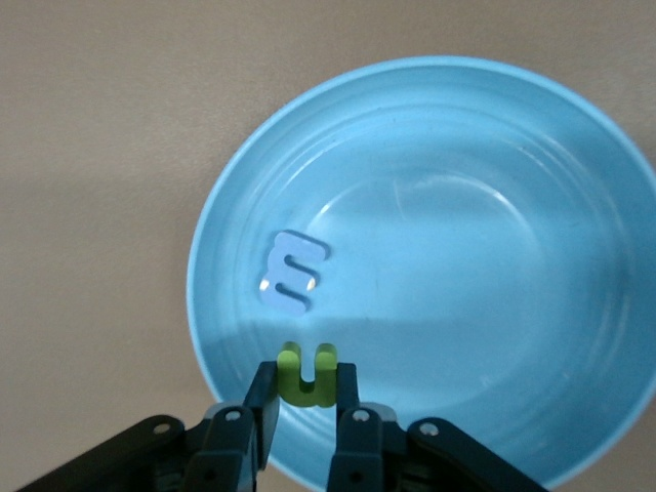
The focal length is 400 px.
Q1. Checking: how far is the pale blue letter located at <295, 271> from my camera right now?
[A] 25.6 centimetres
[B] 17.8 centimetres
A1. B

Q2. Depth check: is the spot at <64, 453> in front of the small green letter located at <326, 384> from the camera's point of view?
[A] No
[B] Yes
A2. A

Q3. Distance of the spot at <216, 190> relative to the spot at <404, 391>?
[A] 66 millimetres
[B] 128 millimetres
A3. B

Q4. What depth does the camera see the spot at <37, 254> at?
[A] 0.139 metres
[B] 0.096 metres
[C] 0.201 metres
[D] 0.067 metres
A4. C

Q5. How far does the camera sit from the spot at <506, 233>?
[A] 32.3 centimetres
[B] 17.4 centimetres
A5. B

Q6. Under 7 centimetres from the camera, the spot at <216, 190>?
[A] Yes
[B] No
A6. B

